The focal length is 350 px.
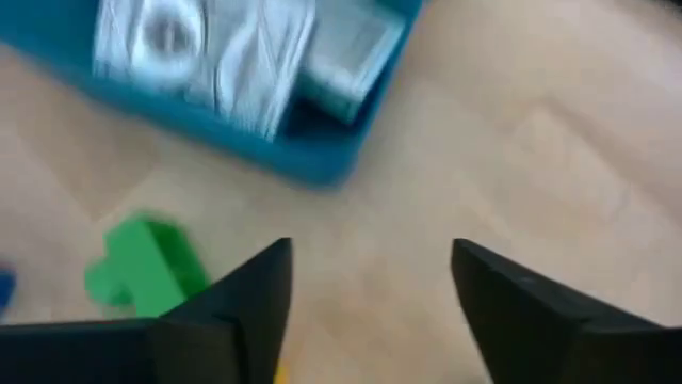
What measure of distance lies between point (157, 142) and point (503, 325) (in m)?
0.192

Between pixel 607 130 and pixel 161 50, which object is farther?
pixel 607 130

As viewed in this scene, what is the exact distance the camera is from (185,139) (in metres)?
0.194

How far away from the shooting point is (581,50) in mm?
217

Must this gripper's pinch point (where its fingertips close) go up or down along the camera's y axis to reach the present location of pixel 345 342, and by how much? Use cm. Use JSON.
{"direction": "down", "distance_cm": 5.2}

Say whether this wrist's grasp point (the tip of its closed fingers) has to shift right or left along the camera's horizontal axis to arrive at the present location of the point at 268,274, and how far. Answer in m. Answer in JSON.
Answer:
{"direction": "left", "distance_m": 0.028}

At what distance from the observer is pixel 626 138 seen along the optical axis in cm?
19.9

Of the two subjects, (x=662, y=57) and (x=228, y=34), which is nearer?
(x=228, y=34)

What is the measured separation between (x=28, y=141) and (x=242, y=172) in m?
0.124

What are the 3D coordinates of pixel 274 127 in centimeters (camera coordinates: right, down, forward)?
(-3.1, -3.0, 15.5)

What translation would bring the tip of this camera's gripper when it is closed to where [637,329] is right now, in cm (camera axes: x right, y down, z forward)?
(3.5, 0.2, -5.6)

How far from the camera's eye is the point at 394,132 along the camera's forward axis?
19.6 centimetres

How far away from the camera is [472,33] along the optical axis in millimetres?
219

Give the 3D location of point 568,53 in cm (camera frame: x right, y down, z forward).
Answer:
(14.2, -8.9, 21.6)

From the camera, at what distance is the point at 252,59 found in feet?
0.486

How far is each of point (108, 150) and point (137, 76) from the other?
0.198ft

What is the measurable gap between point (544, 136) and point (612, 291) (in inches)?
3.50

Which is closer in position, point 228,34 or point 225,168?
point 228,34

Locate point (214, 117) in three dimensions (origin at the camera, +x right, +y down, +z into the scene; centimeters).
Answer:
(-5.2, -3.1, 13.9)

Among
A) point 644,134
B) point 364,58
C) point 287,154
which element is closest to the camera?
point 287,154

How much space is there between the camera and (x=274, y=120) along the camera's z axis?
6.06 inches

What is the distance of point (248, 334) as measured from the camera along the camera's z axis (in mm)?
66

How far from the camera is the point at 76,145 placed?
0.632ft

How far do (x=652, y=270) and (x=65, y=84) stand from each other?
344mm

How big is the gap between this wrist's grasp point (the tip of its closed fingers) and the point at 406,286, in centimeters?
7.2

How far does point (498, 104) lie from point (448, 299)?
117 millimetres

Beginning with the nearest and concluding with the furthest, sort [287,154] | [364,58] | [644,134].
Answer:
[287,154] → [364,58] → [644,134]
